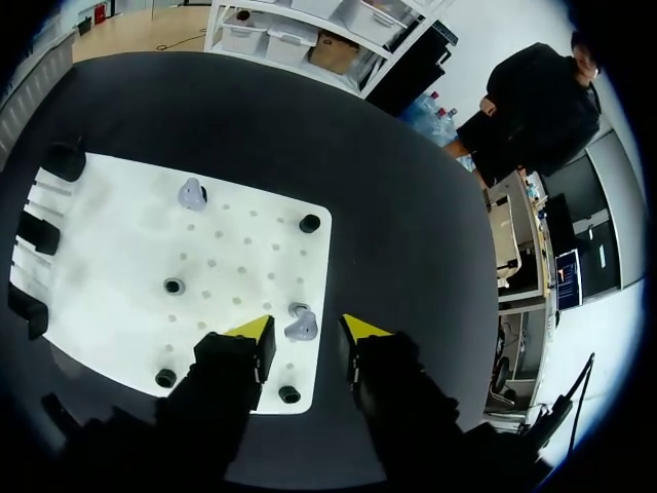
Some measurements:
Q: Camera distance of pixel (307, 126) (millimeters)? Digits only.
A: 194
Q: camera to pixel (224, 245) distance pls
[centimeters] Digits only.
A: 13.1
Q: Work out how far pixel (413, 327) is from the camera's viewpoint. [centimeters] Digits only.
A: 18.4
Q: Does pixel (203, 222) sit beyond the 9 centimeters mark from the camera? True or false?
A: True
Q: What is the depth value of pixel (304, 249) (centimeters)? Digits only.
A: 15.3
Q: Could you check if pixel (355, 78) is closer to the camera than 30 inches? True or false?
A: False
